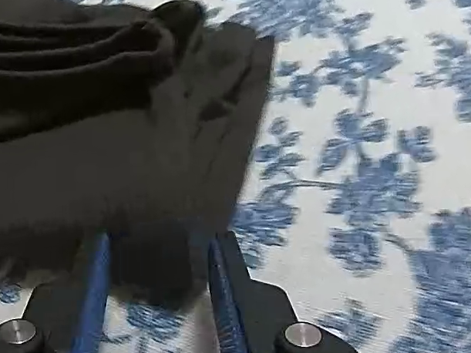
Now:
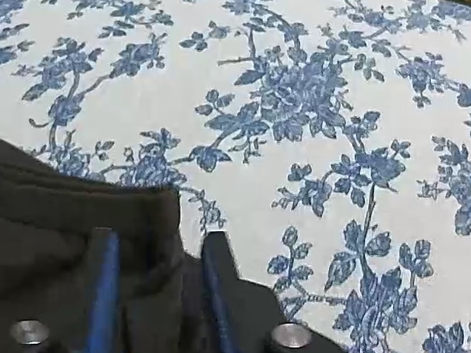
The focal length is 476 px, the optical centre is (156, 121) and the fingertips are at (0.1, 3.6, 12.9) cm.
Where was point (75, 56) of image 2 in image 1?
out of view
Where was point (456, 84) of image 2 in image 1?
out of view
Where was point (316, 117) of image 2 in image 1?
[305, 20]
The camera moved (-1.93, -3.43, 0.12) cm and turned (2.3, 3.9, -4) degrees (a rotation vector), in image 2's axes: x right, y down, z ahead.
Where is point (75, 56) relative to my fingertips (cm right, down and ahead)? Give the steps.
Same point in image 1: out of view, so can't triangulate
Depth by eye: about 28.1 cm
Right of the camera = (x - centre x) * depth / focal length = (75 - 156) * 28.1 / 476 = -4.8 cm
Down from the camera = (y - centre y) * depth / focal length = (56 - 121) * 28.1 / 476 = -3.8 cm
From the fingertips = (right, down, depth) - fingertips = (-4.8, -3.8, 28.1) - (0.1, 3.6, 12.9) = (-4.9, -7.4, 15.2) cm
Would the fingertips close on that exact spot? no
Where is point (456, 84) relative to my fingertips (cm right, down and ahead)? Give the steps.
Same point in image 1: out of view, so can't triangulate
Depth by eye: about 24.7 cm
Right of the camera: about 18.3 cm
Down from the camera: about -2.2 cm
From the fingertips = (right, down, depth) - fingertips = (18.3, -2.2, 24.7) - (0.1, 3.6, 12.9) = (18.2, -5.8, 11.8) cm
Would the fingertips close on that exact spot? no
